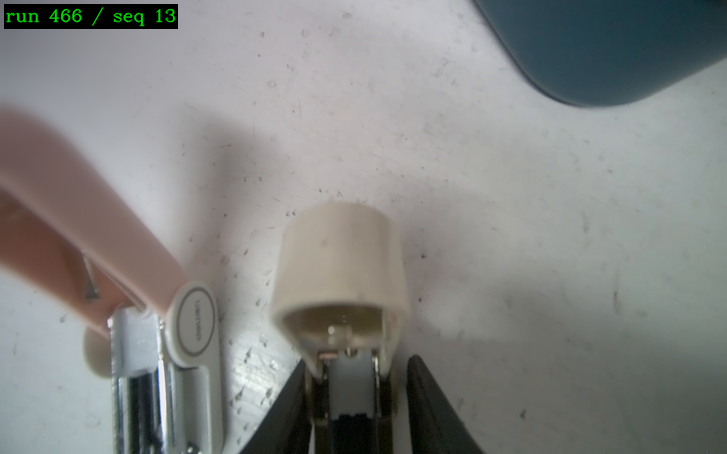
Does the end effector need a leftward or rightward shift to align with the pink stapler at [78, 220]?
Left
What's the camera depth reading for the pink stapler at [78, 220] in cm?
5.5 centimetres
